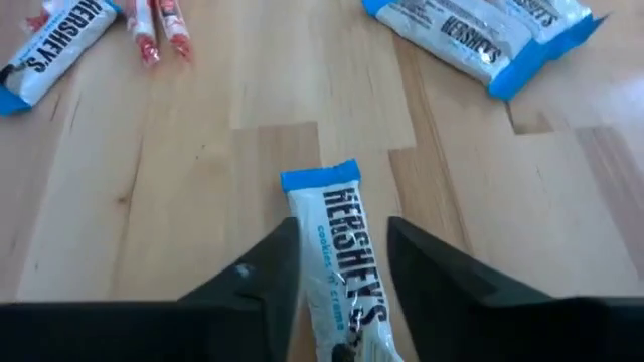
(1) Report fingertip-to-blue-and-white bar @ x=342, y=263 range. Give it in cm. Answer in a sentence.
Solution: The distance separating the blue-and-white bar @ x=342, y=263 from the fingertips is 1.8 centimeters.
